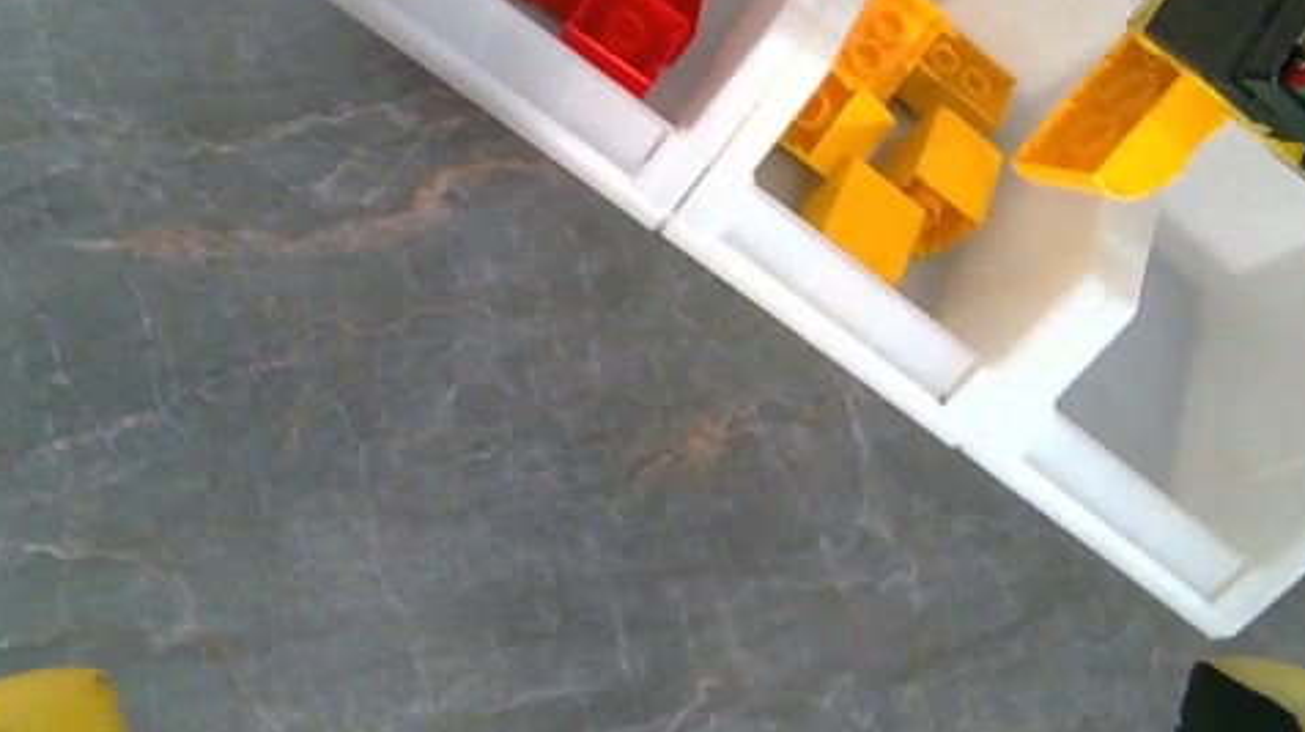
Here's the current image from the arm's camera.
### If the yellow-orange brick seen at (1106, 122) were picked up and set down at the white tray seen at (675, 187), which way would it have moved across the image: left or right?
Left.

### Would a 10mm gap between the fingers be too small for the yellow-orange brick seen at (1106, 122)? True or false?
True.

